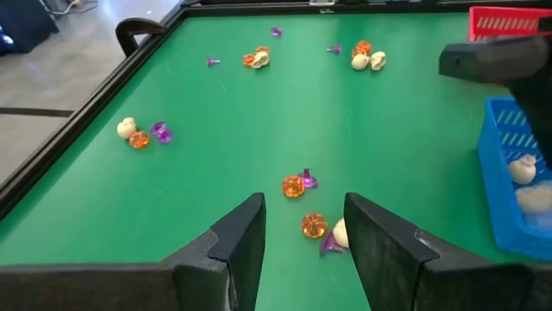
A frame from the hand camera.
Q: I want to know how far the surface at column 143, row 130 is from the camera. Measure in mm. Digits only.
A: 387
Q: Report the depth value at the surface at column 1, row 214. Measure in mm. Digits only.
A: 309
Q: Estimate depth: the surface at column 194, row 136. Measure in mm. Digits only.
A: 368
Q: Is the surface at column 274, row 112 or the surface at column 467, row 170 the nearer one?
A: surface at column 467, row 170
